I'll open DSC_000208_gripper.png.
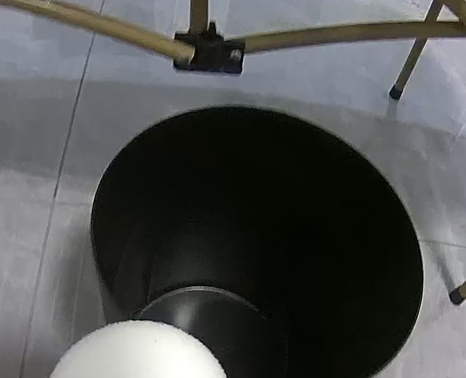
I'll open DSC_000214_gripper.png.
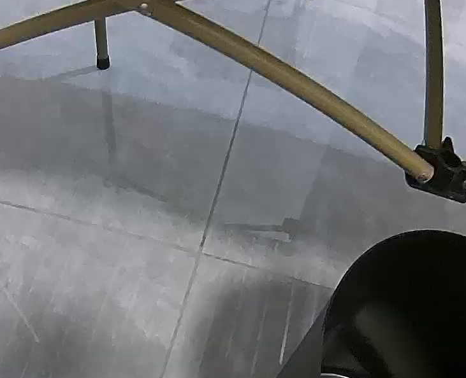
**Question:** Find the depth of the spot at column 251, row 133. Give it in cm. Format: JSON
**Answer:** {"estimate_cm": 74.9}

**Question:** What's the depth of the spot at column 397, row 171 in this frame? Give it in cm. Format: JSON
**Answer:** {"estimate_cm": 75.3}

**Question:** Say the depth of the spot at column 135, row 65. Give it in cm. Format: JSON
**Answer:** {"estimate_cm": 82.3}

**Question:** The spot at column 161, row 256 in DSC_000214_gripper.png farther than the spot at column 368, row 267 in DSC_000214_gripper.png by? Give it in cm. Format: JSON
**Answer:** {"estimate_cm": 27.2}

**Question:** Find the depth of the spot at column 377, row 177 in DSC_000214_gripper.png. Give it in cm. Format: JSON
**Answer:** {"estimate_cm": 73.6}

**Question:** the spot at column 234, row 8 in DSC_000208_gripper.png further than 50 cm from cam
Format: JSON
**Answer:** {"estimate": true}

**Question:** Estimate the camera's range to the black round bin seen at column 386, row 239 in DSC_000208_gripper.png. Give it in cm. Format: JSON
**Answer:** {"estimate_cm": 34.0}

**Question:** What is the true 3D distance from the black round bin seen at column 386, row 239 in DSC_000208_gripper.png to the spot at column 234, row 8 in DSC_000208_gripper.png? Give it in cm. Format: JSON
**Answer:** {"estimate_cm": 77.5}

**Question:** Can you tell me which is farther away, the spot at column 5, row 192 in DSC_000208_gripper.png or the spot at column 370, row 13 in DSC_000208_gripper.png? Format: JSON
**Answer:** {"estimate": "spot at column 370, row 13 in DSC_000208_gripper.png"}

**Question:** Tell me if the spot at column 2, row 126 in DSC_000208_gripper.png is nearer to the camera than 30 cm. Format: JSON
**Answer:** {"estimate": false}

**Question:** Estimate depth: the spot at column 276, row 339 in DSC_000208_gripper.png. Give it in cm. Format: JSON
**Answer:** {"estimate_cm": 52.4}

